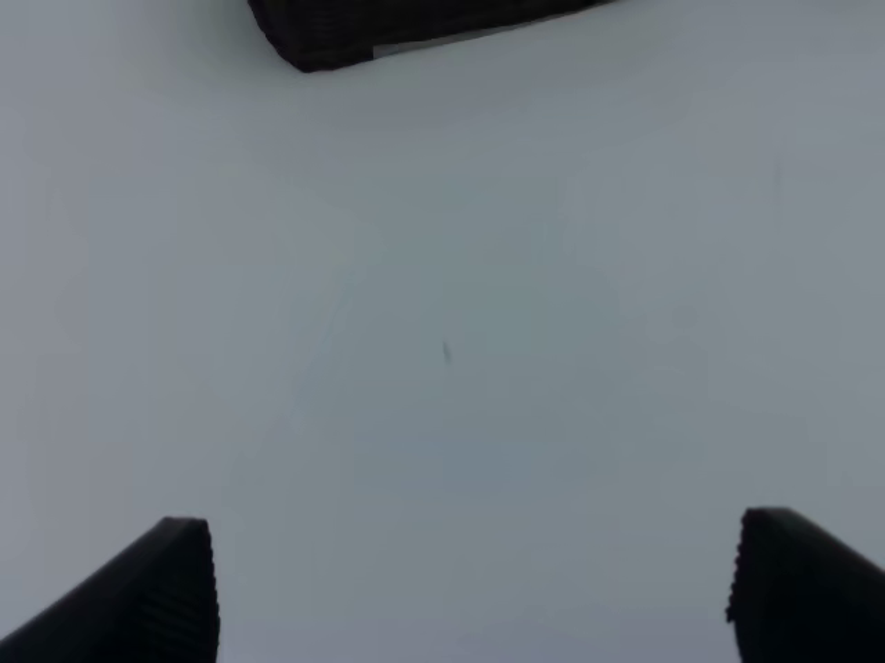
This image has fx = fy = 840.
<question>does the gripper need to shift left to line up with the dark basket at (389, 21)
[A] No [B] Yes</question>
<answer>[B] Yes</answer>
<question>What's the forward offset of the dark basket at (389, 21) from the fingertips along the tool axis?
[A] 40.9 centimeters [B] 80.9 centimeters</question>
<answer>[A] 40.9 centimeters</answer>
